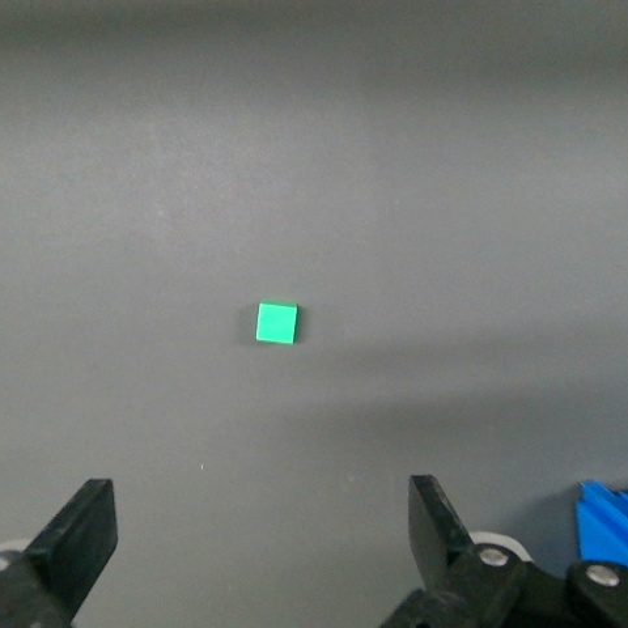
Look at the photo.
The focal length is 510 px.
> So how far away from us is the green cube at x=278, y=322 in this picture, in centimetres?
In camera coordinates, the green cube at x=278, y=322 has a depth of 49.1 centimetres.
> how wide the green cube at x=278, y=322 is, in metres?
A grasp on the green cube at x=278, y=322 requires a jaw opening of about 0.039 metres.
